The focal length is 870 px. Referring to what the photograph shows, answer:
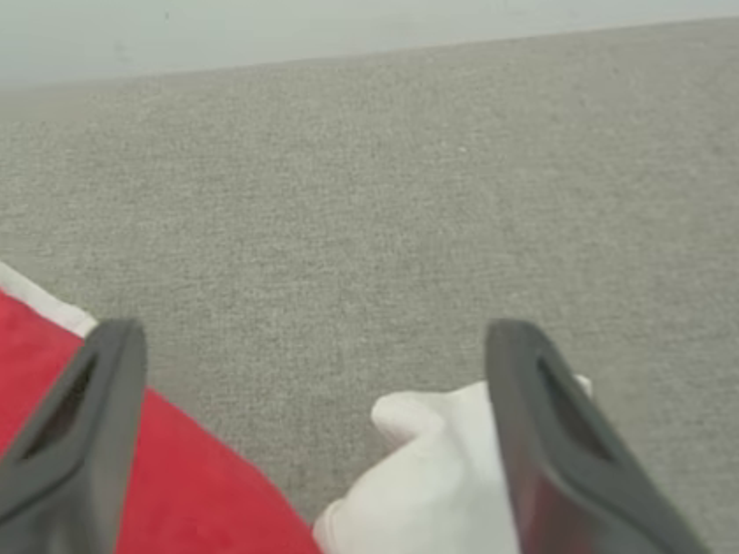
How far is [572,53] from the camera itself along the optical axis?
44.7 centimetres

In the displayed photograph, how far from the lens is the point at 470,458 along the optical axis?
0.625 ft

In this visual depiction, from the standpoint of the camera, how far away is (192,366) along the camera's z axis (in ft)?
0.892

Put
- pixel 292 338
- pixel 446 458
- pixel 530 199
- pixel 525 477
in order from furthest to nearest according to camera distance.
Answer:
pixel 530 199 > pixel 292 338 > pixel 446 458 > pixel 525 477

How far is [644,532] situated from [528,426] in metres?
0.017

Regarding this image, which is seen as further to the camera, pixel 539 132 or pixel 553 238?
pixel 539 132

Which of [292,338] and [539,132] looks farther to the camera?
[539,132]

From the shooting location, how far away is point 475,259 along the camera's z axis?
1.015 ft

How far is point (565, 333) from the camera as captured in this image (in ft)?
0.921

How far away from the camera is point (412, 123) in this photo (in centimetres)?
38.8

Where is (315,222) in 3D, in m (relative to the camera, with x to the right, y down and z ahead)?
(-0.021, -0.021, 0.328)

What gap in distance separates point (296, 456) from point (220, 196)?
13.5 centimetres

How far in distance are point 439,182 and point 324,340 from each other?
0.098 meters

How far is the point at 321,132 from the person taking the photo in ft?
1.260

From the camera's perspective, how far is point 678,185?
343 millimetres

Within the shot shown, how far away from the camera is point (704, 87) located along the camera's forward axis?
406 millimetres

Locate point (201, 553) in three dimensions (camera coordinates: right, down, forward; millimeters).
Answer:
(-32, 53, 163)

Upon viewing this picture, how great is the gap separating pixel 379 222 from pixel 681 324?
0.112 m

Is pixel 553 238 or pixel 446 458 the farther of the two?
pixel 553 238

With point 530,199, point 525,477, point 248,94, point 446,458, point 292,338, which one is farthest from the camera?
point 248,94

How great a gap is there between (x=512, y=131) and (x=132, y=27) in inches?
13.19

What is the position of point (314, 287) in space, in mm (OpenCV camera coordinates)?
(-20, 3, 299)

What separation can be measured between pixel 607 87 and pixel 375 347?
0.204 meters
